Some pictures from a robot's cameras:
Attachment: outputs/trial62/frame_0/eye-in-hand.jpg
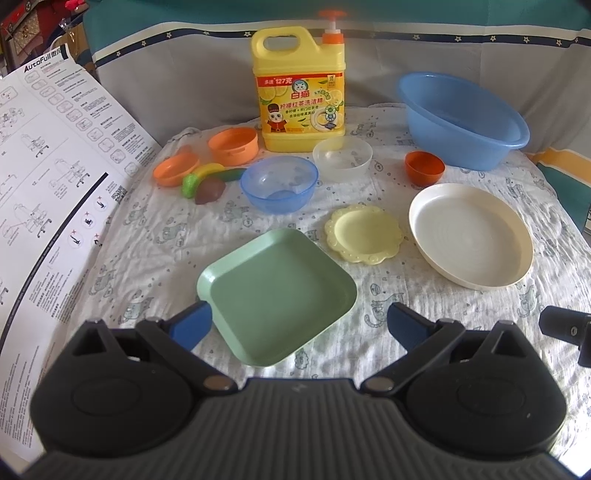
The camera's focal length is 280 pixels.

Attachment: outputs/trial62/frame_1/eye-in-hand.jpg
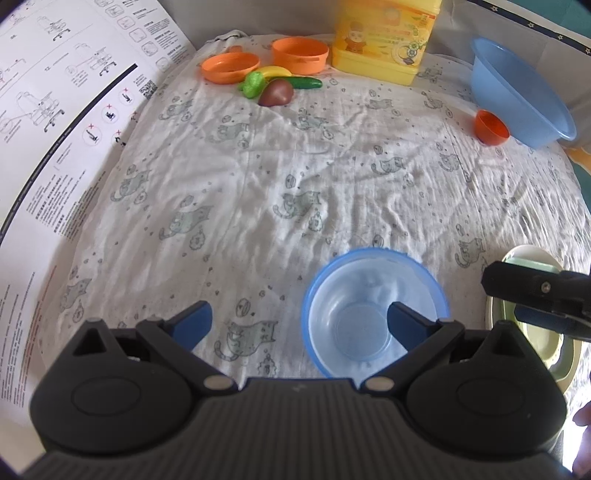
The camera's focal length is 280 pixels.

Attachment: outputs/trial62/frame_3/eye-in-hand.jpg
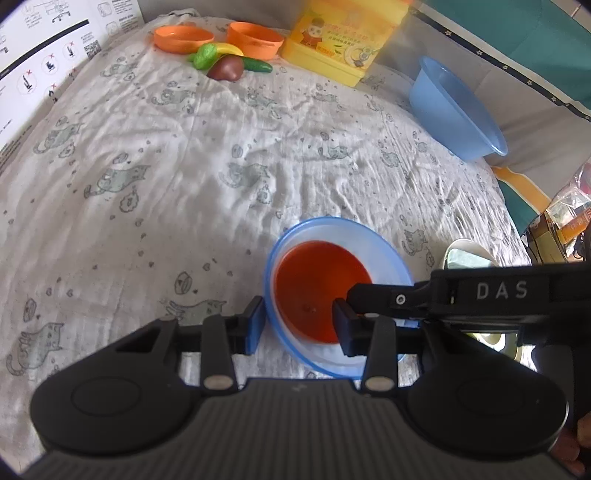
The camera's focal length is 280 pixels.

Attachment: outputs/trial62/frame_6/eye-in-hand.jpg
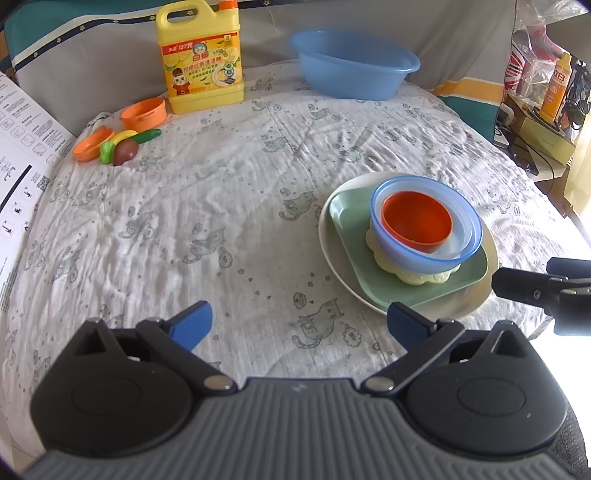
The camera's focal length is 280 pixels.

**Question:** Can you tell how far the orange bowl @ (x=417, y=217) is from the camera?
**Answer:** 23.3 cm from the camera.

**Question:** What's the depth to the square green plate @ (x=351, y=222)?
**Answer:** About 27.2 cm from the camera.

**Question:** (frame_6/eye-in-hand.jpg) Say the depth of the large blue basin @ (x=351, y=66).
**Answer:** Approximately 39.6 cm.

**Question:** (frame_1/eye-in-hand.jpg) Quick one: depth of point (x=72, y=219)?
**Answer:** Its depth is about 25.8 cm.

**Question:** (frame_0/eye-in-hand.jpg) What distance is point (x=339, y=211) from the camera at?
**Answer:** Approximately 36.2 cm.

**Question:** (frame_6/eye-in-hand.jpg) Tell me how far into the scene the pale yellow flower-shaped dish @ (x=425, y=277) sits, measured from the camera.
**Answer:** Approximately 21.8 cm.

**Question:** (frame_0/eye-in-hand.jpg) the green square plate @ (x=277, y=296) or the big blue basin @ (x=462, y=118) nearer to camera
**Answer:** The green square plate sits closer.

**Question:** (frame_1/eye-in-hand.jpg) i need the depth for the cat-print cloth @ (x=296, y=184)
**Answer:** Around 27.1 cm.

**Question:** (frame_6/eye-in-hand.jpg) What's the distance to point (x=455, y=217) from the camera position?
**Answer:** 22.0 cm.

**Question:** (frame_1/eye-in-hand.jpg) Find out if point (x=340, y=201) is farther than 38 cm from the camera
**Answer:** no

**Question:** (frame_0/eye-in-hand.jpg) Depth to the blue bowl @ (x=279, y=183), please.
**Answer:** 41.2 cm.

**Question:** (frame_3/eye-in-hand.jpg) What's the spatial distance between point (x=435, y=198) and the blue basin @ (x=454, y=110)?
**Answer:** Close to 18.2 cm.

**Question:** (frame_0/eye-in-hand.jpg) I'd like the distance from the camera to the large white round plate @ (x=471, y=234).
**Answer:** Roughly 32.0 cm from the viewpoint.

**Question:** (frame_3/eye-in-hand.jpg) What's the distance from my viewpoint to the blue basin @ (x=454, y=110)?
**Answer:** Estimated at 38.3 cm.

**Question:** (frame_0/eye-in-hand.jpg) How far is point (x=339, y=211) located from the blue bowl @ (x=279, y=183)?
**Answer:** Around 10.9 cm.

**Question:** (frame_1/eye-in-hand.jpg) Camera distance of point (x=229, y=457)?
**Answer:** Estimated at 3.7 cm.

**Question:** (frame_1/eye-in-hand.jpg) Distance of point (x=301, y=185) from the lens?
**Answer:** Point (x=301, y=185) sits about 27.1 cm away.

